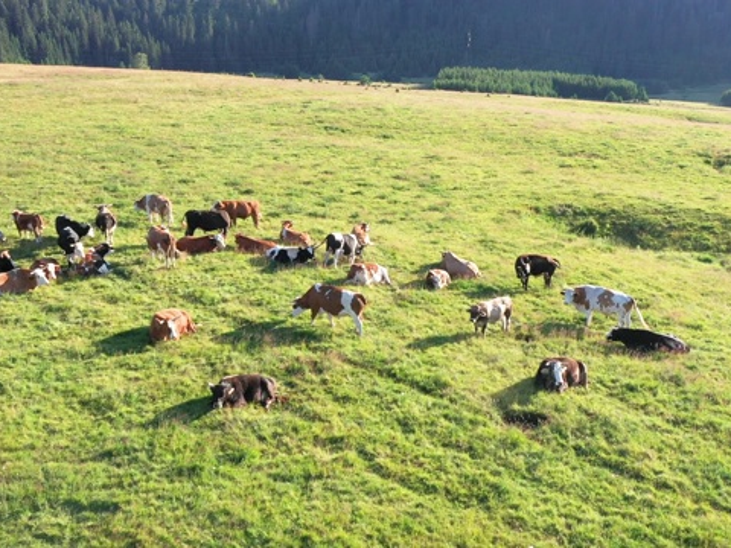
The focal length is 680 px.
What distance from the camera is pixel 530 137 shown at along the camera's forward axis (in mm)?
43679

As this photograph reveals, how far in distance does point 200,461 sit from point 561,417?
7039 mm

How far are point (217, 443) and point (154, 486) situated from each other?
1400 millimetres

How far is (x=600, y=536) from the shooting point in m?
10.8

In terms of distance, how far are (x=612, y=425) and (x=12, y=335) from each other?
13637 mm

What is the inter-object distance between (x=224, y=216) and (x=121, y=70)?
55.0m

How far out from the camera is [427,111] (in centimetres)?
5122

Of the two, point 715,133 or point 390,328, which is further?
point 715,133

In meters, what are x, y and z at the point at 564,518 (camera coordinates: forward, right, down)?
(11.13, 3.25, 3.99)

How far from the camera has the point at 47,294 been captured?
1820cm

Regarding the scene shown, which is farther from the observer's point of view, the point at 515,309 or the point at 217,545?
the point at 515,309

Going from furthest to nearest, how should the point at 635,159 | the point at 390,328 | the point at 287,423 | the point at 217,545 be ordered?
the point at 635,159, the point at 390,328, the point at 287,423, the point at 217,545

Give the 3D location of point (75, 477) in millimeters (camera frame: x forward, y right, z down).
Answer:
(11489, -4940, 3461)

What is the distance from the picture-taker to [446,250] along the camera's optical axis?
23055 mm

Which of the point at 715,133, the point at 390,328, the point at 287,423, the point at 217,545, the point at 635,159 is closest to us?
the point at 217,545

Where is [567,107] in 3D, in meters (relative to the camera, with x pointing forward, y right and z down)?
(60.84, 18.01, -14.89)

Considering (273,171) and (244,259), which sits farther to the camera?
(273,171)

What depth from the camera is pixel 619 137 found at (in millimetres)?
44478

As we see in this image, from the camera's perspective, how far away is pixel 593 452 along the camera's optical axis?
41.8 ft

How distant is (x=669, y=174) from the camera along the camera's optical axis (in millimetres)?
36851

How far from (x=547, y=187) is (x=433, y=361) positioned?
63.7 feet

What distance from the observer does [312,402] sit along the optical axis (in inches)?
543

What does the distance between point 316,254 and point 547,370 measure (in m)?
9.44
